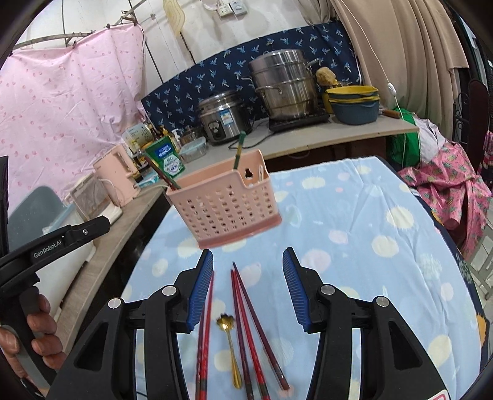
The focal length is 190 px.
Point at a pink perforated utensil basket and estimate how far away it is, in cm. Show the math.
Position in the image: (225, 204)
Opposite edges: (182, 218), (271, 185)
Size in pixels = √((271 - 182)² + (218 - 185)²) = 95 px
Actual size ≈ 17.8 cm
Depth = focal length × actual size / size in pixels = 190 × 17.8 / 95 = 35.6 cm
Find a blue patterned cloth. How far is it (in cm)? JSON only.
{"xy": [172, 106], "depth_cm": 111.8}
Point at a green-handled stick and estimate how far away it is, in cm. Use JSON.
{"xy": [238, 147], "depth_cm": 27.9}
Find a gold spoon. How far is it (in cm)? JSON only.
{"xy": [225, 321], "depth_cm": 24.2}
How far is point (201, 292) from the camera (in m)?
0.090
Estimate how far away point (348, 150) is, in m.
0.702
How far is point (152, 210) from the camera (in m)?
0.765
